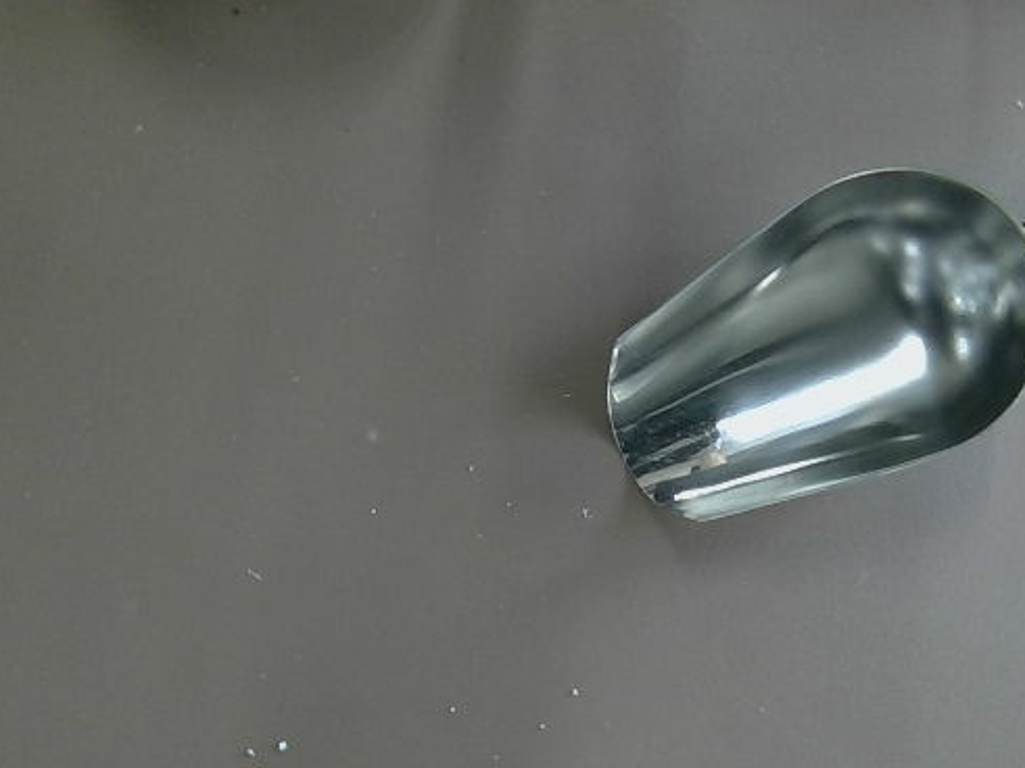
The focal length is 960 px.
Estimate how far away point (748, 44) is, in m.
0.366
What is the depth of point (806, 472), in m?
0.324
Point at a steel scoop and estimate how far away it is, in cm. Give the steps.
Pixel: (838, 343)
Edge pixels: (920, 172), (1007, 407)
Span in pixels = sqrt((1007 - 920)**2 + (407 - 172)**2) = 251 px
Physical span ~ 8.1 cm
Distance from the camera = focal length * physical span / span in pixels = 960 * 8.1 / 251 = 31.0 cm
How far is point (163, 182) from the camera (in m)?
0.358
